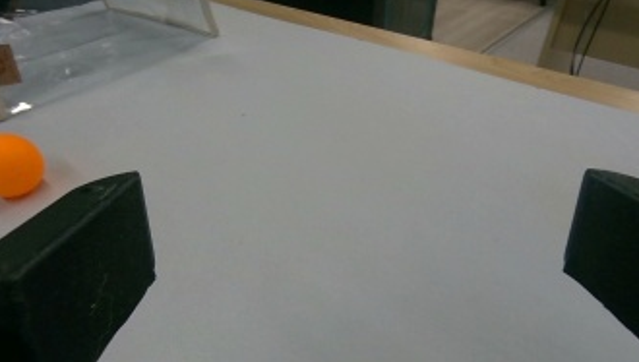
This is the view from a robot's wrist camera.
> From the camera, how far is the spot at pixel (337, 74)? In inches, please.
16.4
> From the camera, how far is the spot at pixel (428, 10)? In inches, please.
82.6
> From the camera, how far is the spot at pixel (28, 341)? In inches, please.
2.2
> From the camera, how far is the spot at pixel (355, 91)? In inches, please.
15.2
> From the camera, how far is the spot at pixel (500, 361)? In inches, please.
7.2
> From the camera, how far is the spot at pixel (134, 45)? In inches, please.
19.0
